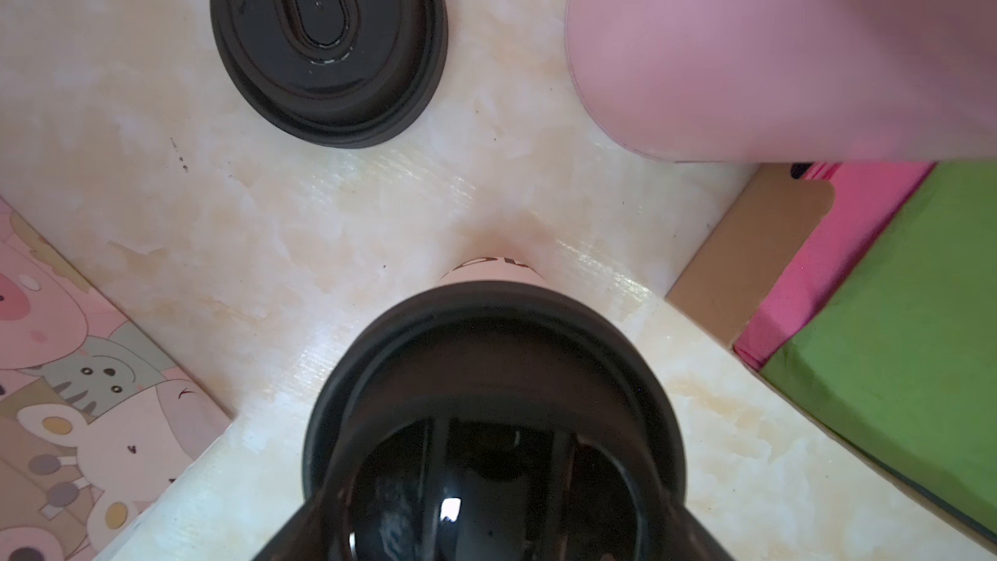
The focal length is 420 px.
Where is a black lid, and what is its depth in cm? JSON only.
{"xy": [330, 25], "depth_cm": 15.2}
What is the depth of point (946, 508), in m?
0.17
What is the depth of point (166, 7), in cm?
17.6
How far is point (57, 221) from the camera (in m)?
0.19
